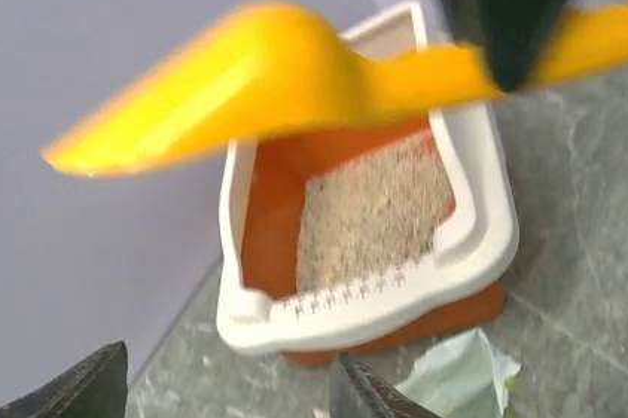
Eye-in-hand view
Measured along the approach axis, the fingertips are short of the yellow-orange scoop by 3 in.
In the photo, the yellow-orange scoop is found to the right of the gripper.
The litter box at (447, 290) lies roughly 13 in from the fingertips.
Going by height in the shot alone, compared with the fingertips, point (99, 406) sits lower.
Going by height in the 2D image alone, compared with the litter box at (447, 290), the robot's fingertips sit lower.
